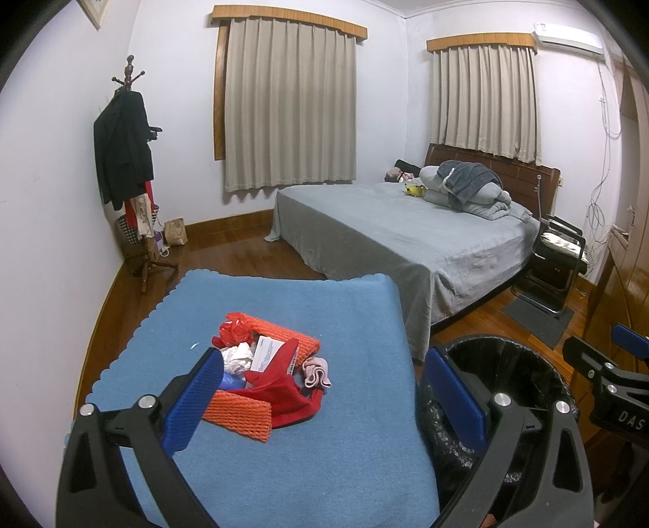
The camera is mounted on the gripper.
Work out how far the red cloth located at (x=283, y=398) is from the camera's viewpoint. Answer in m.
0.291
When you look at this photo, can you tell me which of the two, the bed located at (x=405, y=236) or the white paper ball, is positioned farther away from the camera that took it?
bed
Would you mind estimating how wide the small pink cloth located at (x=316, y=371) is (m)?
0.037
Can you tell how far the red crinkly bag is from the camera (m)?
0.376
Which one's further back, the blue mat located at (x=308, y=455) or the small pink cloth located at (x=316, y=371)?
small pink cloth
